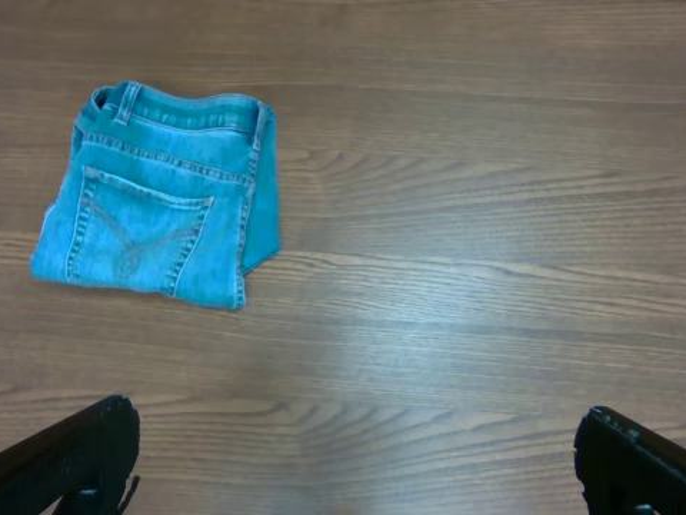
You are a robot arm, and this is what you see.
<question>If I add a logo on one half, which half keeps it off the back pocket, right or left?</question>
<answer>right</answer>
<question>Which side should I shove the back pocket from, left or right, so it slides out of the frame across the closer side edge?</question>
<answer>right</answer>
